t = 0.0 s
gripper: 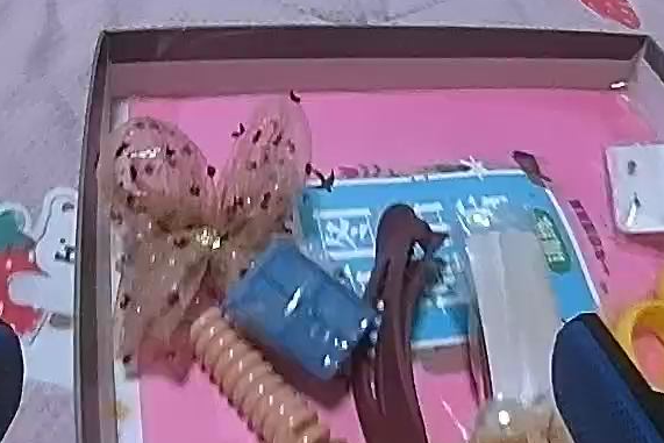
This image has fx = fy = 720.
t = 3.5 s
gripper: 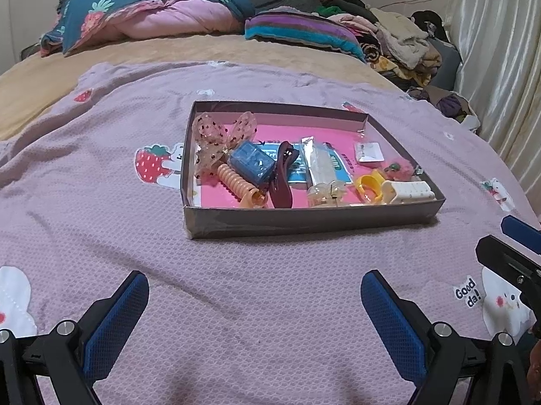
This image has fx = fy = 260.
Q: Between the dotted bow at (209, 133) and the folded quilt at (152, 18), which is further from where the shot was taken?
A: The folded quilt.
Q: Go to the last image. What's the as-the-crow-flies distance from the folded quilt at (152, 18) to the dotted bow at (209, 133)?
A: Around 1.077m.
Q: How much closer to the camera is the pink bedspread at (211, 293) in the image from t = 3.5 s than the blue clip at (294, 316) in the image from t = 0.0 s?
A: 0.033m.
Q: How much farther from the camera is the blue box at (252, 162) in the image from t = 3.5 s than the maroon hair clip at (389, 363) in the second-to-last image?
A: 0.051m.
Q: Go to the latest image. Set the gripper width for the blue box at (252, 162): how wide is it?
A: Around 0.050m.
